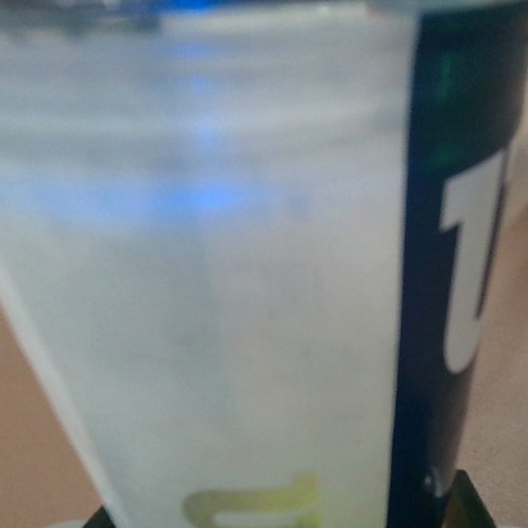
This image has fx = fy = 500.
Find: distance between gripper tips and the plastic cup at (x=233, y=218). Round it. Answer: 12 centimetres
